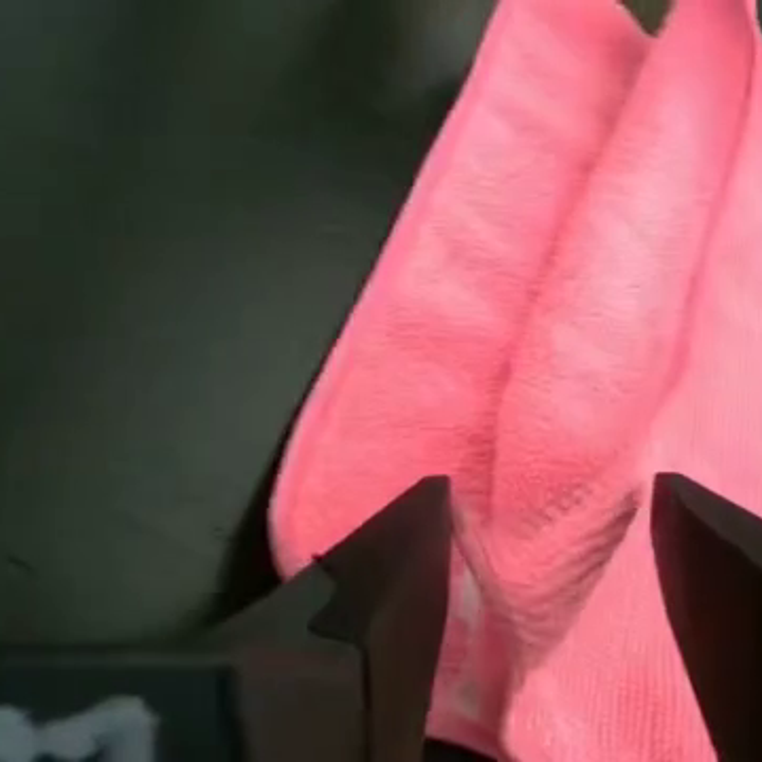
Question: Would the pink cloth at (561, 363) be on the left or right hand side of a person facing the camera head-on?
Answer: left

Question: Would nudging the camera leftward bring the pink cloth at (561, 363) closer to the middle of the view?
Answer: no

